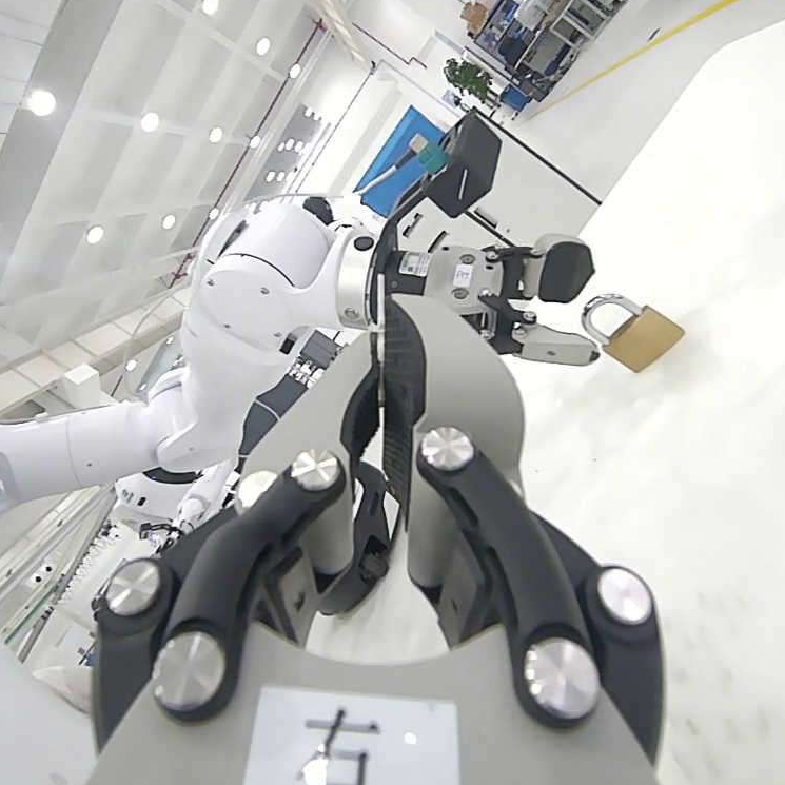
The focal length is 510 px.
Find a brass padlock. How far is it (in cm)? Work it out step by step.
Pixel: (649, 334)
Edge pixels: (610, 357), (643, 305)
Span in pixels = √((643 − 610)² + (357 − 305)²) = 62 px
Real span ≈ 4.2 cm
Depth = focal length × real span ÷ span in pixels = 510 × 4.2 ÷ 62 = 34.5 cm
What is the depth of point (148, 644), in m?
0.06
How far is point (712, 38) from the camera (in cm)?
262.1
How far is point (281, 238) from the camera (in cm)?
37.6
